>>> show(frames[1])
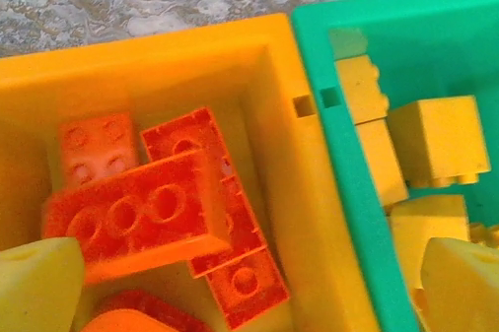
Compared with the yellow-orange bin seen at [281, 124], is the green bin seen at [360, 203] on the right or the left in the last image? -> Right
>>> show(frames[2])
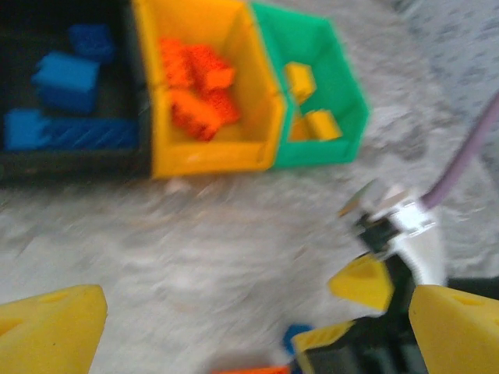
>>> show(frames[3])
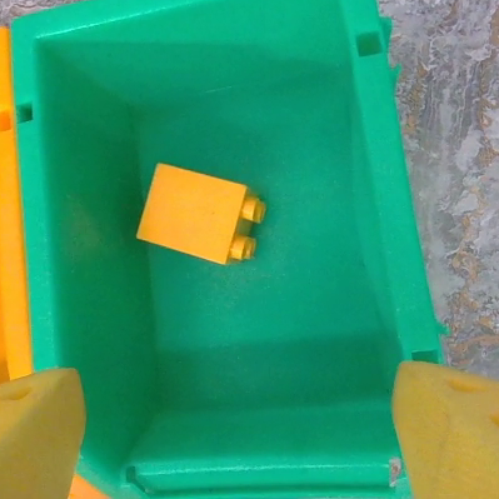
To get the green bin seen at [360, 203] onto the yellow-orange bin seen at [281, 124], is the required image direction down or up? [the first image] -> Up
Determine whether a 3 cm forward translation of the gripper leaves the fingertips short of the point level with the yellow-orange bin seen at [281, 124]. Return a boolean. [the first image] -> True
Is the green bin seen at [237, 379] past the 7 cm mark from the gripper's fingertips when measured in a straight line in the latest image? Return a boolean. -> True
